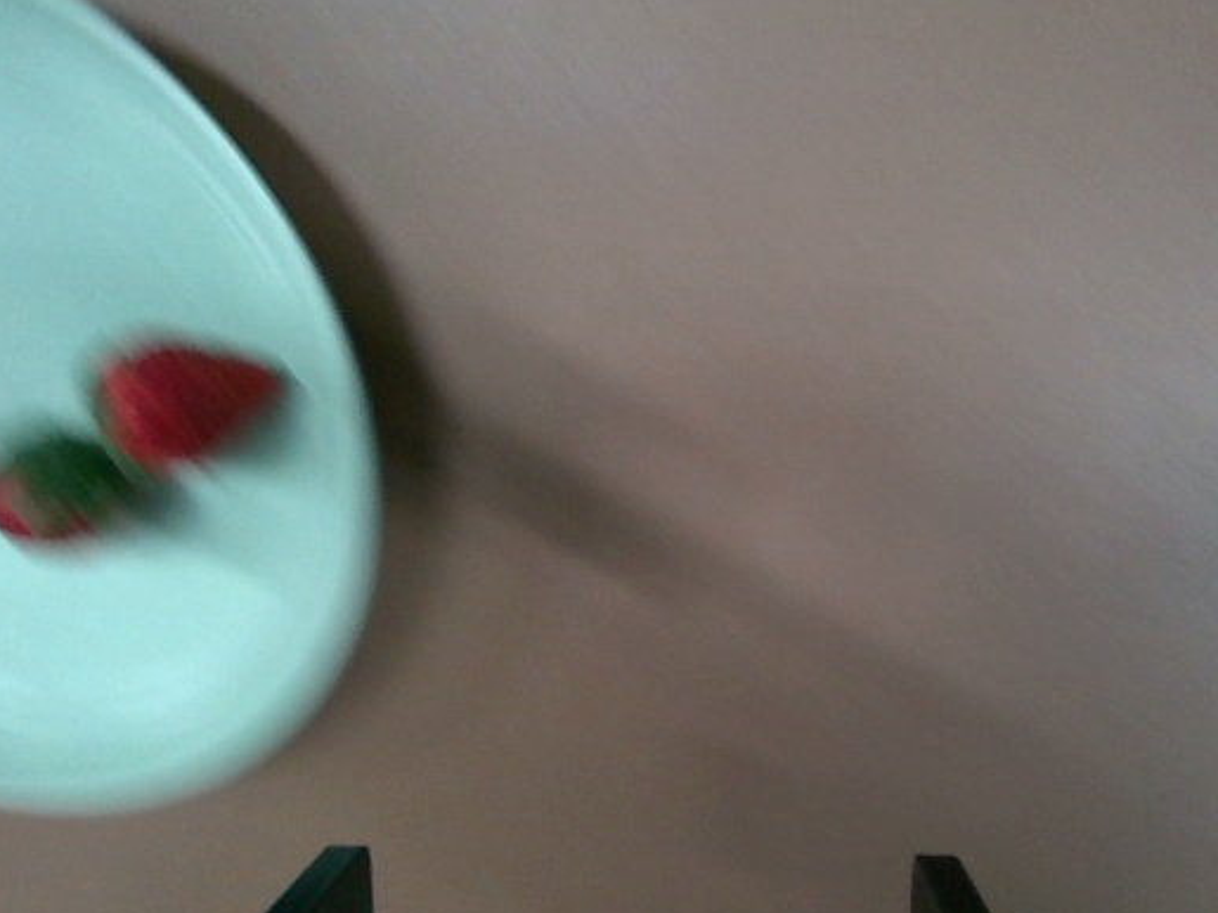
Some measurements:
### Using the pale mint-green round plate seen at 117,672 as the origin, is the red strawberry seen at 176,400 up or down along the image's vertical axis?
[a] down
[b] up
[b] up

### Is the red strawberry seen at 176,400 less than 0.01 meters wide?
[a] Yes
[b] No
[b] No

